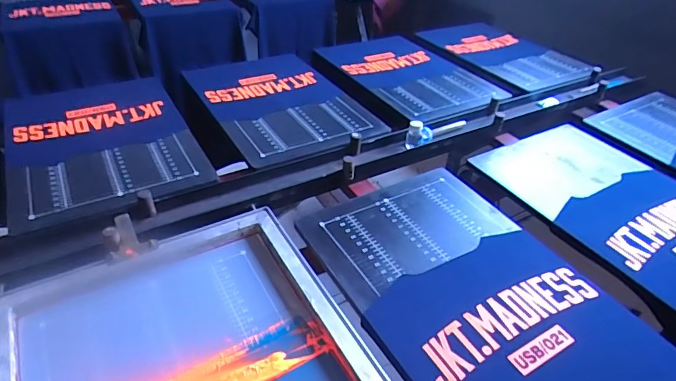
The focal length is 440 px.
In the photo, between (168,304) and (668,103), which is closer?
(168,304)

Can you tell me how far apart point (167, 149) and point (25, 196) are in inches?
11.46

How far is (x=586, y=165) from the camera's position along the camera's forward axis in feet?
3.40

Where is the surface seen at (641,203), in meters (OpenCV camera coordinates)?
(0.633, 0.028, 0.912)

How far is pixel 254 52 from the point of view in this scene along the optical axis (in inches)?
74.52

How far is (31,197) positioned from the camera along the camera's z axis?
866 mm

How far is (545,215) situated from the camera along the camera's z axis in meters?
0.91

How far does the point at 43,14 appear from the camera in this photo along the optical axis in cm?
160.1

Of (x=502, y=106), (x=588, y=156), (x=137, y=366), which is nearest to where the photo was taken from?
(x=137, y=366)

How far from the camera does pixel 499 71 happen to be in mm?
1466

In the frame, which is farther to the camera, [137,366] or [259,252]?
[259,252]

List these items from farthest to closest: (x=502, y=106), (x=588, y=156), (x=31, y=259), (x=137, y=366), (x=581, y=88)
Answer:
(x=581, y=88)
(x=502, y=106)
(x=588, y=156)
(x=31, y=259)
(x=137, y=366)

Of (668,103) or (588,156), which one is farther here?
(668,103)

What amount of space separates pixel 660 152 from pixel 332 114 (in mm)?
842

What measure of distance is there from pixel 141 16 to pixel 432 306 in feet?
5.06

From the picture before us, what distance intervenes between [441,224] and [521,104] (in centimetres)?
56.0

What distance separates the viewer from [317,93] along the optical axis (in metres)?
1.28

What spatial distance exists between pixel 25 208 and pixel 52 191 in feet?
0.19

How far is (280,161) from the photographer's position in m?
1.01

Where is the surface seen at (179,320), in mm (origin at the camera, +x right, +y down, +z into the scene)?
(-245, 200, 674)

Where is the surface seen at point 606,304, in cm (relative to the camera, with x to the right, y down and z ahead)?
(44.9, 19.1, 73.1)

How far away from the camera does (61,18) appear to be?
161.9 centimetres

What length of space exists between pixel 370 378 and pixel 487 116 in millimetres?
822
